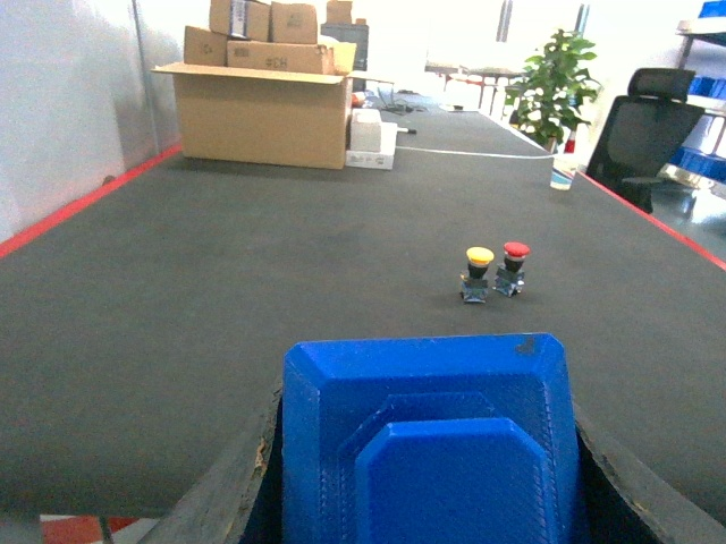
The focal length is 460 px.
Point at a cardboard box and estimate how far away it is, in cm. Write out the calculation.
Pixel: (293, 19)
Endpoints: (271, 22), (317, 22)
Apparent size = 317 - 271 = 46 px
True size ≈ 12.0 cm
Depth = focal length × true size / apparent size = 460 × 12.0 / 46 = 120.0 cm
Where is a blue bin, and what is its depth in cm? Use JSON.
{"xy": [449, 431], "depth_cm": 6.3}
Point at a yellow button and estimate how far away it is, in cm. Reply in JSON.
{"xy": [480, 255], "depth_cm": 66.2}
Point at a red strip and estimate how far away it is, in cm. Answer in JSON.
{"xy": [66, 212], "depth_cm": 91.4}
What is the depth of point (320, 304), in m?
0.667
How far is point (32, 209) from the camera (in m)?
0.848
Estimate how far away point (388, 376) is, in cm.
6.7
